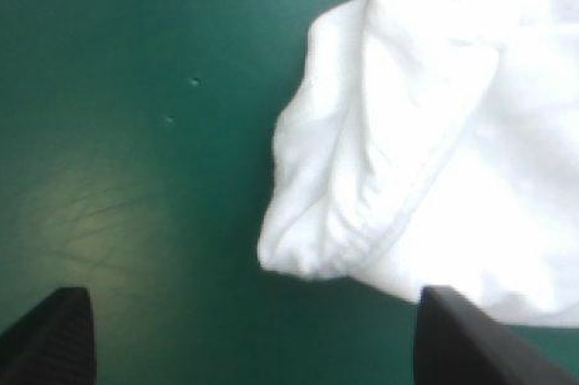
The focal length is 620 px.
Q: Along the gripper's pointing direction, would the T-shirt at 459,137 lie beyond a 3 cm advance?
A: yes
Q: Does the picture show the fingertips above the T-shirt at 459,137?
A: no
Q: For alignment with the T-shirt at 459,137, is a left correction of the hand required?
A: no
